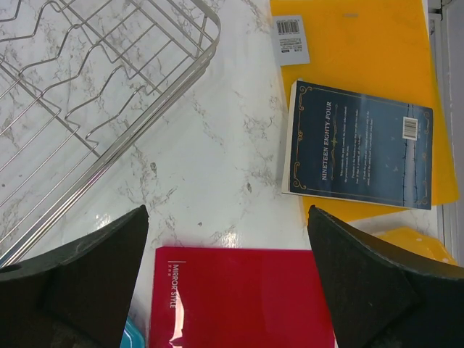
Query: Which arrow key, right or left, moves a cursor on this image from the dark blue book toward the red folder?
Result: left
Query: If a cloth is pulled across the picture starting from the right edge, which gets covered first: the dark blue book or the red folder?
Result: the dark blue book
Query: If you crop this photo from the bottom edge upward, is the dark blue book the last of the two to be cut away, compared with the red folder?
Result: yes
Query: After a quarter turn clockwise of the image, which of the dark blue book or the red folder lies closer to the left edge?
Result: the red folder
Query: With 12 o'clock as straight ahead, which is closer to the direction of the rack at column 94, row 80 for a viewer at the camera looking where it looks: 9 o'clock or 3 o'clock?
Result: 9 o'clock
